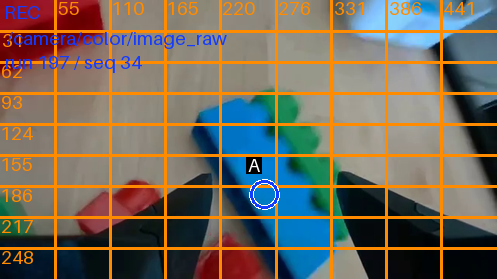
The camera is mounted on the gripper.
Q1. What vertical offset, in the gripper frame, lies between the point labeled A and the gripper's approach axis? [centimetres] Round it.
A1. 3 down

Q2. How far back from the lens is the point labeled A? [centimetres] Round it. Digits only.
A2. 16

